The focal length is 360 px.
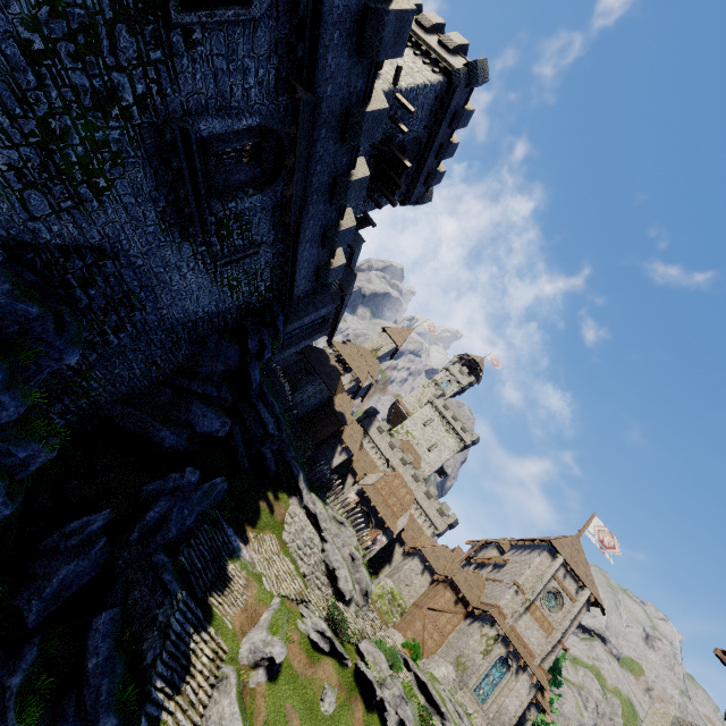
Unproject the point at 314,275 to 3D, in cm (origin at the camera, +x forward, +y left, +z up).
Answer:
(2198, 292, 532)

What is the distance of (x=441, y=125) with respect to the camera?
26.9 metres

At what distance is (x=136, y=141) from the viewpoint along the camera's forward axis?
10.6 meters

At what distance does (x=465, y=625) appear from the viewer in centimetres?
3200

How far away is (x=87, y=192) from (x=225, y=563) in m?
18.0

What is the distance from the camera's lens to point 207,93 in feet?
35.2

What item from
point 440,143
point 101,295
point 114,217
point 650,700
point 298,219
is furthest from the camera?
point 650,700

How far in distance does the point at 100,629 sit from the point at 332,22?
21.8 m

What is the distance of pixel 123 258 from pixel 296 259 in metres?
8.25

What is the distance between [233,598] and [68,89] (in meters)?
20.9

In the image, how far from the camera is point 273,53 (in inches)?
432

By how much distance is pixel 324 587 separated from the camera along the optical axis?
1069 inches

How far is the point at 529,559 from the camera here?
3462cm

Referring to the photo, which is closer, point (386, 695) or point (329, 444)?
point (386, 695)

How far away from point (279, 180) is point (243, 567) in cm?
1980

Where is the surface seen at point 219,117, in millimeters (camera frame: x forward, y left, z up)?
(11406, 4509, 7717)

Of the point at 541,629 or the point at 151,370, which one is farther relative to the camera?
the point at 541,629

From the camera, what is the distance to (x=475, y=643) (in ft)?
96.9

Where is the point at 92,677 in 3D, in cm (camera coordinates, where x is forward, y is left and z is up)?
(1186, 884, -1028)

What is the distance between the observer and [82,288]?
511 inches

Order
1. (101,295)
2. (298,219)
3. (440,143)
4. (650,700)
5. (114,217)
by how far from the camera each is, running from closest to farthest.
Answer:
1. (114,217)
2. (101,295)
3. (298,219)
4. (440,143)
5. (650,700)

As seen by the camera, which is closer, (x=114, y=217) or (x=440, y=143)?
(x=114, y=217)

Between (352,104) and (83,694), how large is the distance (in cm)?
2206
